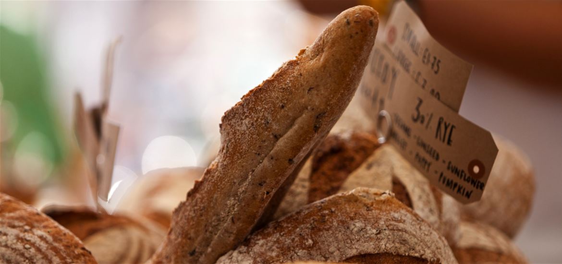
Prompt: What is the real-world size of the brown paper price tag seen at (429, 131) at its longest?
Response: Maybe 13.0 centimetres.

